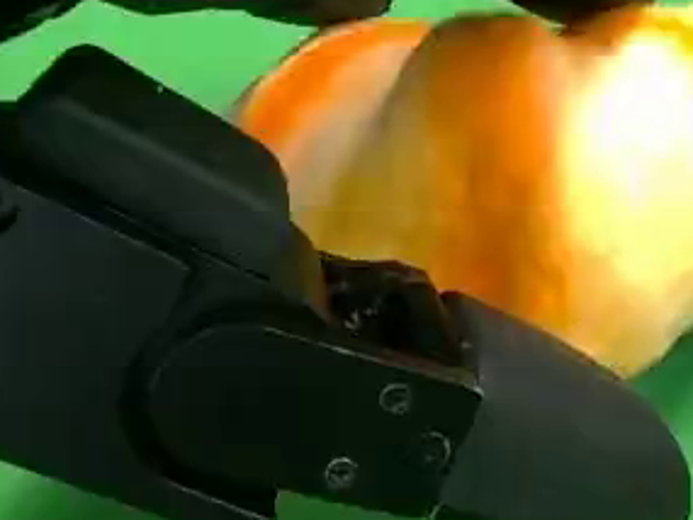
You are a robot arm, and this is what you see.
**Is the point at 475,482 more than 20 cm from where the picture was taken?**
No

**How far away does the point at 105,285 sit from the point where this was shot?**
I'd estimate 8.2 cm.

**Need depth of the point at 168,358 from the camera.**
Around 8.3 cm.

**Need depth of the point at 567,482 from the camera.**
Depth: 9.4 cm.

